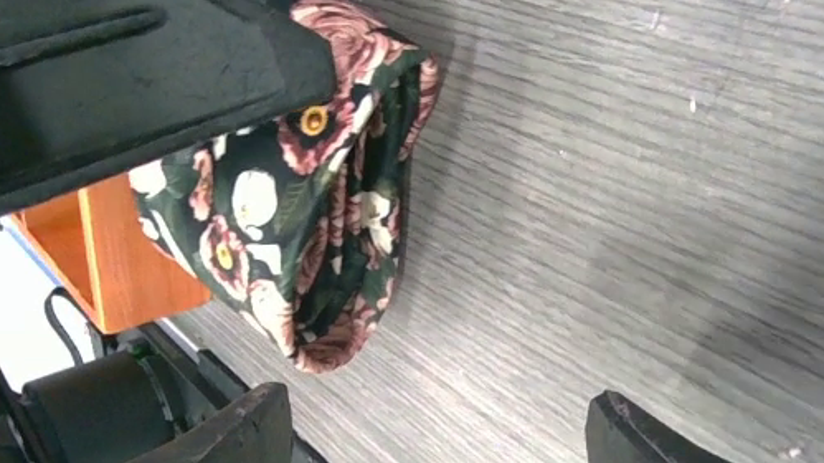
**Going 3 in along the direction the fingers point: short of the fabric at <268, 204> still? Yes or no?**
no

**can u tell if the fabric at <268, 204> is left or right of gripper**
left

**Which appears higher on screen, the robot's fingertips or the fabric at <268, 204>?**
the fabric at <268, 204>

